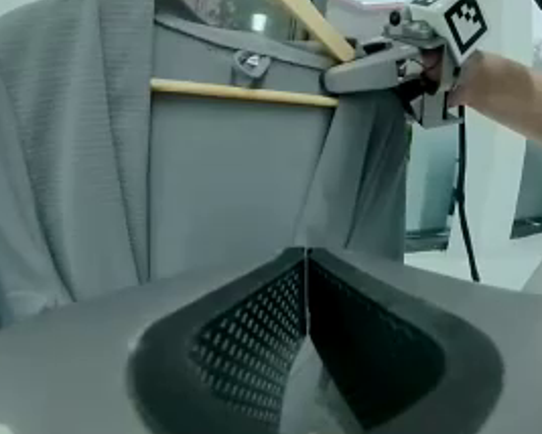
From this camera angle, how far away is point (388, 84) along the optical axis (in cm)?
26.2

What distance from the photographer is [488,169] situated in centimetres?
110.2

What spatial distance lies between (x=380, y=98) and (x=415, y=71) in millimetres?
46

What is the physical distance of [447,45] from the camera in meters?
0.233

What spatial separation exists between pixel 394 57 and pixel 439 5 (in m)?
0.070

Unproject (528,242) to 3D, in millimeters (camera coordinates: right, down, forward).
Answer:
(1435, 254, 1474)

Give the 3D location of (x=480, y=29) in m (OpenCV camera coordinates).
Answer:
(0.216, -0.177, 0.227)

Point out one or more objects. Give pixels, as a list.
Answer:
- garment [104, 177]

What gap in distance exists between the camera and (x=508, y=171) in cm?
109.5

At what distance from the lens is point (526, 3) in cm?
80.7

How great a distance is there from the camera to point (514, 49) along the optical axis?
0.888m

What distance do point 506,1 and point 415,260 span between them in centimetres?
122.5

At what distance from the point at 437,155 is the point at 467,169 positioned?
0.781ft

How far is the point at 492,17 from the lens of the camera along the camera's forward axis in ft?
2.891

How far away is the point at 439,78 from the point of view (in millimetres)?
257
